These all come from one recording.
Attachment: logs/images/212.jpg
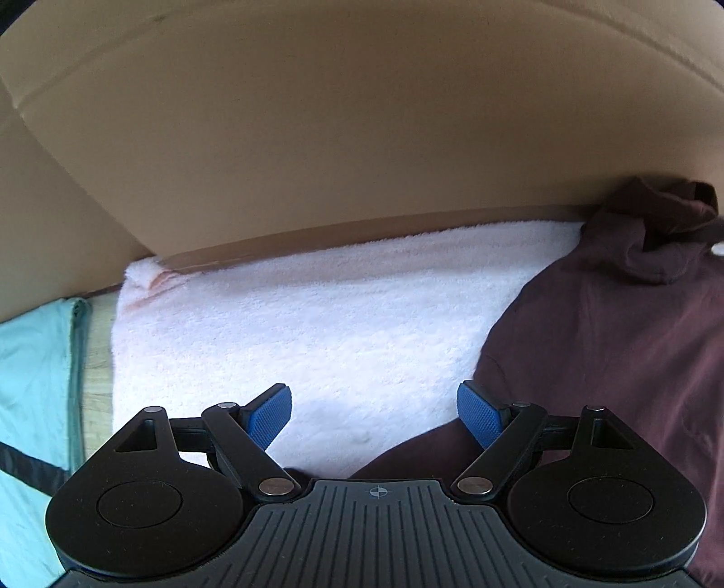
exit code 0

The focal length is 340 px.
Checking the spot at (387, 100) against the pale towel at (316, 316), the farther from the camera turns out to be the pale towel at (316, 316).
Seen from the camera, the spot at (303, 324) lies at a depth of 196 millimeters.
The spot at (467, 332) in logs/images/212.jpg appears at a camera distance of 193 millimeters.
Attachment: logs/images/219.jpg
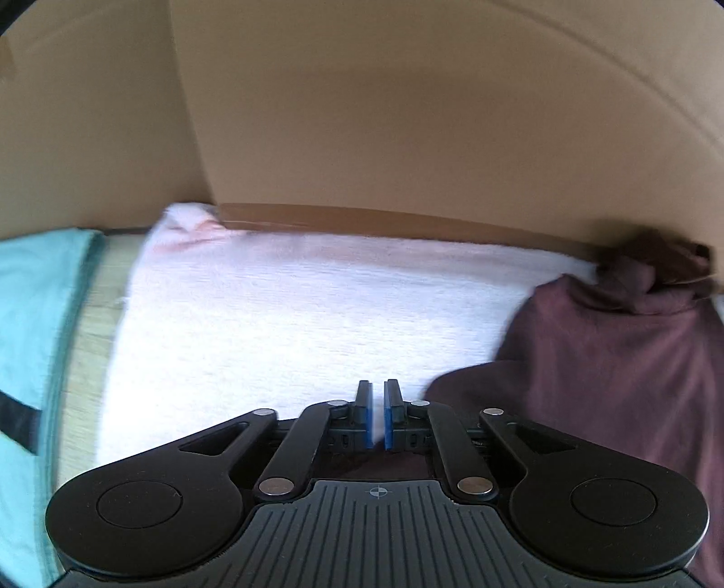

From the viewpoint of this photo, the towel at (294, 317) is 181 millimeters away.
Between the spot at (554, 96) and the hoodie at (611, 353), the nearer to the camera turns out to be the spot at (554, 96).
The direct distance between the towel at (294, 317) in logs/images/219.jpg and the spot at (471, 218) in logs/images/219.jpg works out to 113 millimeters.
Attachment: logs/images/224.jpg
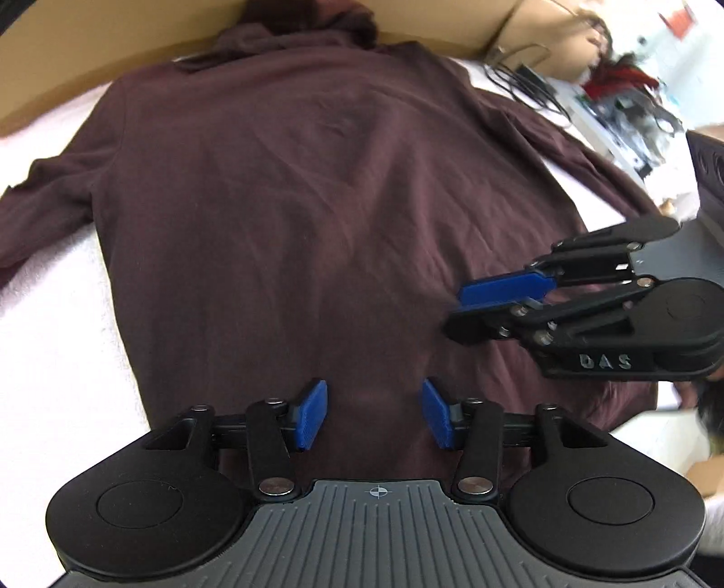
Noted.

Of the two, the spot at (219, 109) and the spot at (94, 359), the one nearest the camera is the spot at (94, 359).
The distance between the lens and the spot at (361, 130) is 244 millimeters.
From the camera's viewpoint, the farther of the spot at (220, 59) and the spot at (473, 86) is the spot at (473, 86).
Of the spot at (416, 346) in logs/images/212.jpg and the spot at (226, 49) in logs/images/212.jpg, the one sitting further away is the spot at (416, 346) in logs/images/212.jpg.
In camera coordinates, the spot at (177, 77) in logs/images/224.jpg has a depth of 213 millimeters.
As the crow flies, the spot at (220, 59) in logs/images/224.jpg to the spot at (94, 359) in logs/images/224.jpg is 285 millimeters.
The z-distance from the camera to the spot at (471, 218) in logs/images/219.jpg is 183 millimeters.
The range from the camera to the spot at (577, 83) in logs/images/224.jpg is 486 millimeters.
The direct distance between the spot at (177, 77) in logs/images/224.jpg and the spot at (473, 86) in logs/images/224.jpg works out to 317 millimeters.
